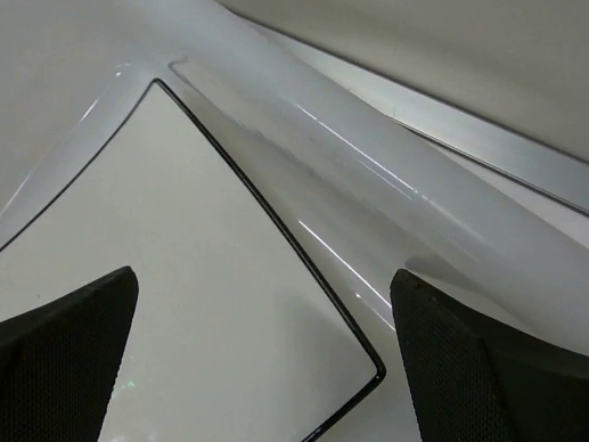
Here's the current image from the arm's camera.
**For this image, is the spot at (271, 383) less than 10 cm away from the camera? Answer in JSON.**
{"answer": false}

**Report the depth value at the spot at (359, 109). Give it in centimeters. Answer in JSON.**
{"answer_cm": 11.5}

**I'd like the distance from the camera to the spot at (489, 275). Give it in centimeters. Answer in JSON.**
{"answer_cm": 10.3}

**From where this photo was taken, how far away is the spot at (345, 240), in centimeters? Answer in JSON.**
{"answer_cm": 21.4}

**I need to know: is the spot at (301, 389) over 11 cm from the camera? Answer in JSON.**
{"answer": true}

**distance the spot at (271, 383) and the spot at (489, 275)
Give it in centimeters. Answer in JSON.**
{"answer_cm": 14.6}

